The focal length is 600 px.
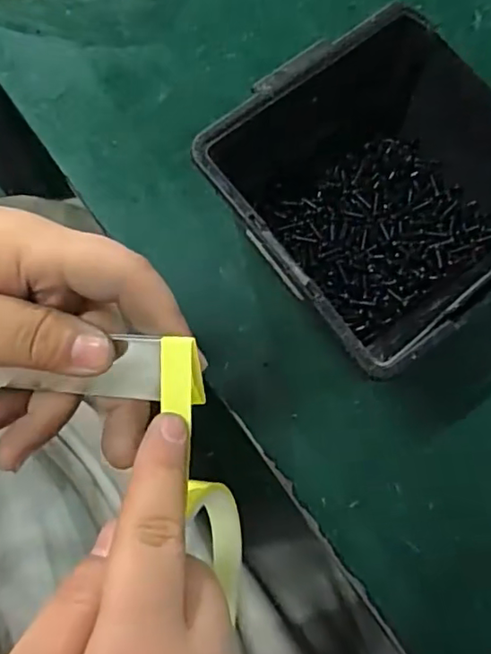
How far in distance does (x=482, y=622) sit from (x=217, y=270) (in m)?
0.193

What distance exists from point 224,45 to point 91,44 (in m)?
0.069

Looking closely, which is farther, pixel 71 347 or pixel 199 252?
pixel 199 252

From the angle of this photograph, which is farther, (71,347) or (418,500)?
(418,500)

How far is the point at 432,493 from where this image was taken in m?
0.271

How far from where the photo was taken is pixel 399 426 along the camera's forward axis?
0.276m

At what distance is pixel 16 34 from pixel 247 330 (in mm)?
203

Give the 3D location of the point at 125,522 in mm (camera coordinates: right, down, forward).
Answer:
(-36, 58, 176)

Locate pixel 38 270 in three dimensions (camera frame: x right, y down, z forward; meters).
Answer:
(-0.070, -0.019, 0.197)

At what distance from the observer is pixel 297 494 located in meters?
0.269

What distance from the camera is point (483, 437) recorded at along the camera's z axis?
279 mm

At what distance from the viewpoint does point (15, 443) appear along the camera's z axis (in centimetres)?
21.9

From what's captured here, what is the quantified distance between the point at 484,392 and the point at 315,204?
11.6 centimetres

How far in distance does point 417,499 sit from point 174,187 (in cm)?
18.4

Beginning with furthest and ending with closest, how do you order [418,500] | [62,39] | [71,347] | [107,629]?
[62,39] → [418,500] → [71,347] → [107,629]

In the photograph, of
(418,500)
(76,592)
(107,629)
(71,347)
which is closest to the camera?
(107,629)

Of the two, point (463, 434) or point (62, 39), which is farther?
point (62, 39)

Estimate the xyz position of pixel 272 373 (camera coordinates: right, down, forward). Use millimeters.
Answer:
(12, 21, 277)

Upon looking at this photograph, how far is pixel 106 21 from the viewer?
307mm

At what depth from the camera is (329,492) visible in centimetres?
26.9

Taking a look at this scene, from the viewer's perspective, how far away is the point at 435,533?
10.55 inches

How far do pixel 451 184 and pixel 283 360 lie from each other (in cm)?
11.5

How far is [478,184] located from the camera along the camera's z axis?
0.286 metres
